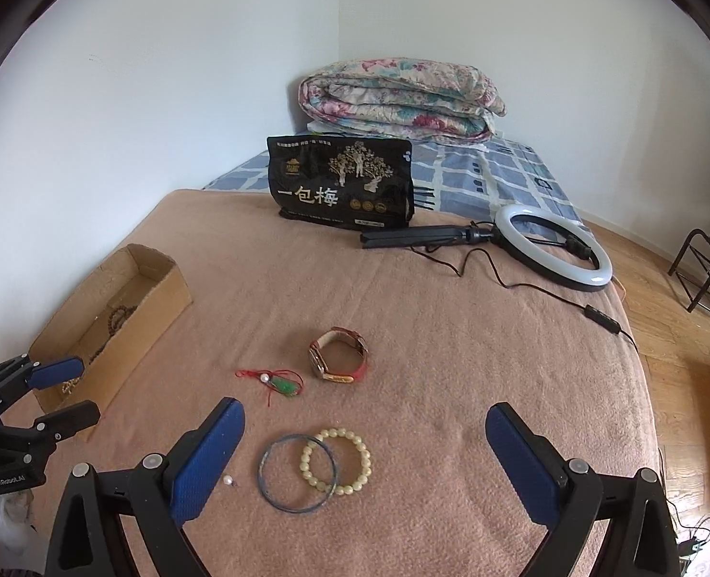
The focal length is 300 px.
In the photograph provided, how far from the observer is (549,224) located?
51.8 centimetres

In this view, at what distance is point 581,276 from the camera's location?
35.9 cm

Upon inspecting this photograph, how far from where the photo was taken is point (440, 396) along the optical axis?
260 mm

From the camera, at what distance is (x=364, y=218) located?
1.479 ft

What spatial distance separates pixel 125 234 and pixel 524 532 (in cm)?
82.0

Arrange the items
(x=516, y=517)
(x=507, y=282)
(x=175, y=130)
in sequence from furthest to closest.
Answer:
(x=175, y=130), (x=507, y=282), (x=516, y=517)

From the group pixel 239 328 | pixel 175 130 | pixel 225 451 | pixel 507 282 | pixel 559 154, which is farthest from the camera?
pixel 559 154

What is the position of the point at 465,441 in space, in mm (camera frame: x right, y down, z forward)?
(99, 135, 225)

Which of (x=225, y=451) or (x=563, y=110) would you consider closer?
(x=225, y=451)

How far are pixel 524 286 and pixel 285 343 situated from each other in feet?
1.10

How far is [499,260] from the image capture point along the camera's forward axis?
42.1 centimetres

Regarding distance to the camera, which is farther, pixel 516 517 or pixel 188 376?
pixel 188 376

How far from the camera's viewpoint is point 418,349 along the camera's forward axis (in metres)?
0.30

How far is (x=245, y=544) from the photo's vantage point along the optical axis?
0.16 metres

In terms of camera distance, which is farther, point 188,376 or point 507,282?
point 507,282

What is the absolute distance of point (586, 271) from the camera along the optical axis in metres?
0.36

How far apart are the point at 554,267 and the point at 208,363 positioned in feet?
1.59

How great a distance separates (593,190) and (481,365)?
158.2 cm

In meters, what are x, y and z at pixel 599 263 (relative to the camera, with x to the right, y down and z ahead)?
(0.451, -0.060, 0.408)

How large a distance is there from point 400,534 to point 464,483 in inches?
2.76

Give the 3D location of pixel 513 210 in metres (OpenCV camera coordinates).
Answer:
(0.309, -0.159, 0.508)

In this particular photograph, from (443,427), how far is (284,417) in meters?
0.15

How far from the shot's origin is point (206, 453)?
0.240ft
